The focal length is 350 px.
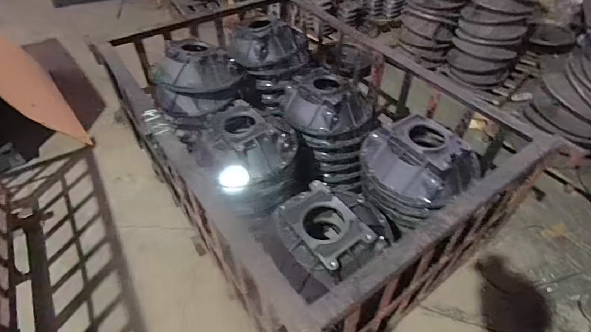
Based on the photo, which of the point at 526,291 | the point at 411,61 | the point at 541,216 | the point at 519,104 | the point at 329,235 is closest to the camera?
the point at 329,235

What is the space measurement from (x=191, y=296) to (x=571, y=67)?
1.911m

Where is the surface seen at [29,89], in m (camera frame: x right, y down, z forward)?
(-1.474, -0.427, 2.001)

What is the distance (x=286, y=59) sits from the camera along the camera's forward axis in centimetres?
162.9

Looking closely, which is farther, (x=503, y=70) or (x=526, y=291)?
(x=503, y=70)

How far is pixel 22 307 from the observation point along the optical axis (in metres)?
1.383

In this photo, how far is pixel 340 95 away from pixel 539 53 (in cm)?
161.8

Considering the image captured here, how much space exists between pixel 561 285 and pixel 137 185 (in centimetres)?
197.6

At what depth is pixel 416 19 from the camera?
2.213 meters

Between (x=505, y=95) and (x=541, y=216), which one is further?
(x=505, y=95)

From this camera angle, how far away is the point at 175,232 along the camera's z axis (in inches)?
61.27

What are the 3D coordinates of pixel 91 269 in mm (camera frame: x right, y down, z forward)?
(-885, 450, 1551)

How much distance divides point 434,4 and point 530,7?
521 mm

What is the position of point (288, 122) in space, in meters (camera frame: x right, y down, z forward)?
(-0.024, -0.171, 1.381)

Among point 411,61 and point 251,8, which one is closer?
point 251,8

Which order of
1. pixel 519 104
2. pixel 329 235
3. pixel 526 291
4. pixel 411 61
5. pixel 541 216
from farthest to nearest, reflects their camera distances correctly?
pixel 411 61 > pixel 519 104 > pixel 541 216 > pixel 526 291 > pixel 329 235

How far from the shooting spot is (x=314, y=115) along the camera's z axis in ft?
4.460

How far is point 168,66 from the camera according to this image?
139.3 centimetres

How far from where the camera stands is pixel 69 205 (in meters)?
1.753

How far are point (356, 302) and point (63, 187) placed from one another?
1759 millimetres

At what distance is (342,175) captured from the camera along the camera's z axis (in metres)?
1.568

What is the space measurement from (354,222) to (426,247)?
19.6 centimetres

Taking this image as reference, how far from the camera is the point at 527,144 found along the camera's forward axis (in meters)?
1.066
